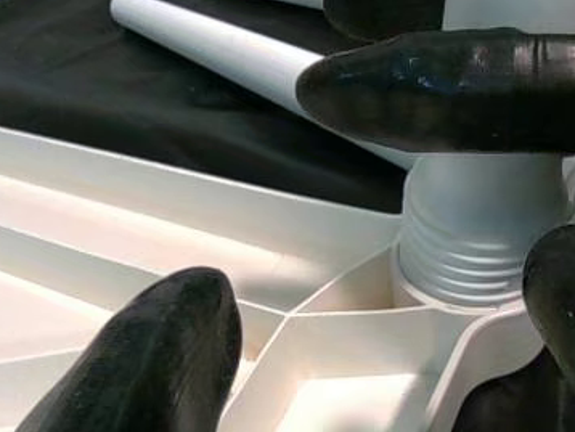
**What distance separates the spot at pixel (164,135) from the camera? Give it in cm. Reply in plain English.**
33.8 cm, roughly.

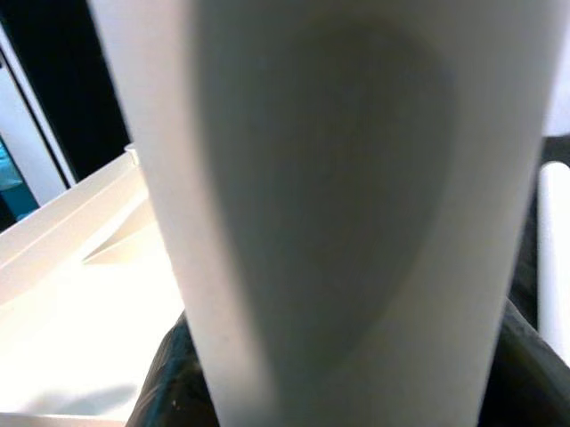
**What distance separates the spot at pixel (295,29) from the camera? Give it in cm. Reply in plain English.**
3.7 cm, roughly.

